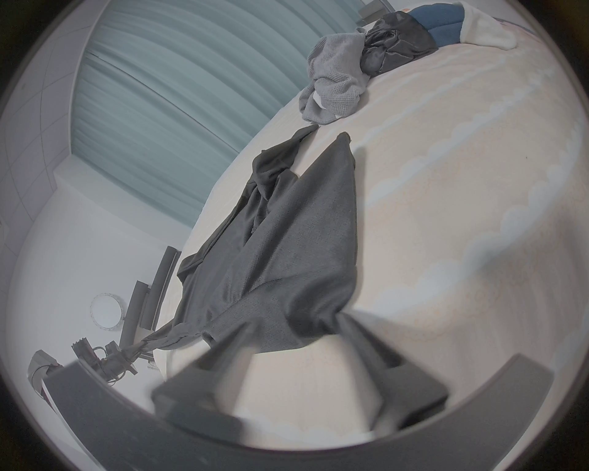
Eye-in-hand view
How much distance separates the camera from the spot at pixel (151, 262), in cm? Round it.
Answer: 188 centimeters
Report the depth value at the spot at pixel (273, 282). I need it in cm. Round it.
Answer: 15 centimeters
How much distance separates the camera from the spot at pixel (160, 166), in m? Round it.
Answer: 1.44 meters
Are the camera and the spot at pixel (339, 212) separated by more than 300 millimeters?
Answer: Nope
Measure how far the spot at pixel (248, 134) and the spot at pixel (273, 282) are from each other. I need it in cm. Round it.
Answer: 155 centimeters
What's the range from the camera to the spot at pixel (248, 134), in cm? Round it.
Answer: 128 centimeters
